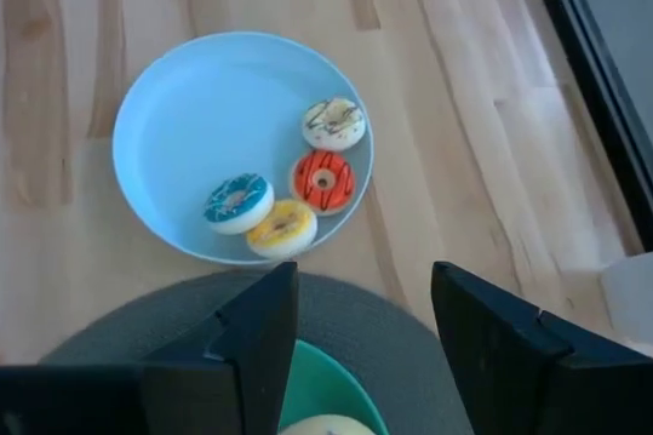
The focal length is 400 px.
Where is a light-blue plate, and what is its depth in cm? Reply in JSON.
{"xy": [182, 121], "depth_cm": 30.2}
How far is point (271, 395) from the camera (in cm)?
7.6
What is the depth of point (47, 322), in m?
0.252
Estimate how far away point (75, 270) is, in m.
0.263
